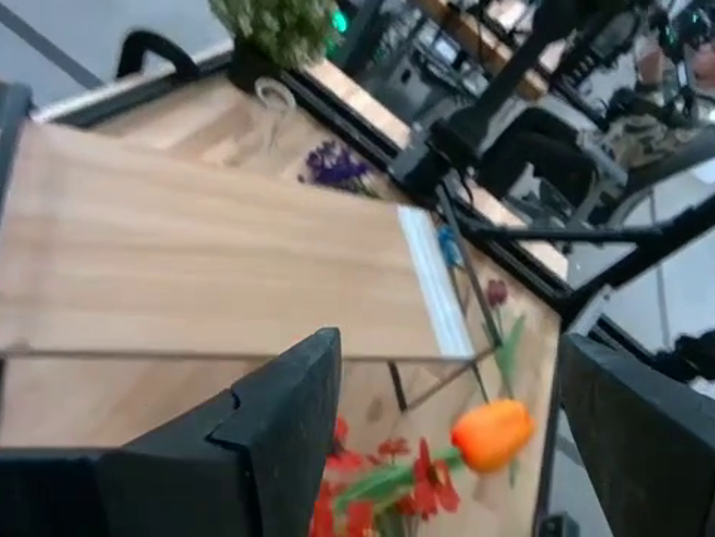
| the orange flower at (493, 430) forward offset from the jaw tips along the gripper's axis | 11.1 cm. |
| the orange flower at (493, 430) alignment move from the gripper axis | Right: 3.2 cm, down: 10.7 cm. |
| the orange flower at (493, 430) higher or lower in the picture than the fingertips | Lower. |
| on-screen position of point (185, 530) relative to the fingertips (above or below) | Below. |
